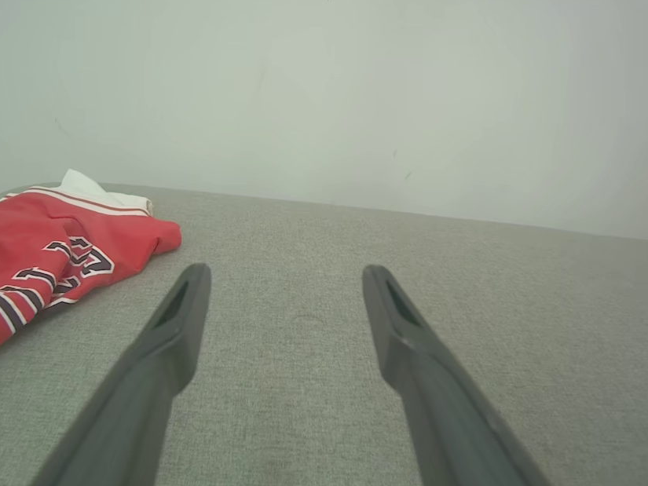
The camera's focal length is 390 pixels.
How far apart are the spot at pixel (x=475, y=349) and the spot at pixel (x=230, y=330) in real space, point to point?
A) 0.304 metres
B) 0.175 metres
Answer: B
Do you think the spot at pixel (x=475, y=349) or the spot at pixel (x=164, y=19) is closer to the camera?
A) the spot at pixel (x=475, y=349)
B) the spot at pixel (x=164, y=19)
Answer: A
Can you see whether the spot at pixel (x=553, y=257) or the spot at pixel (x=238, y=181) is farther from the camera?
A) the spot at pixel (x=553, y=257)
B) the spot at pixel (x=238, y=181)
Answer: B
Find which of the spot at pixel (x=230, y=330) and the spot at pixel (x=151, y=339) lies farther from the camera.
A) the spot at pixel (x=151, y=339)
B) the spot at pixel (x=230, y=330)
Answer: B
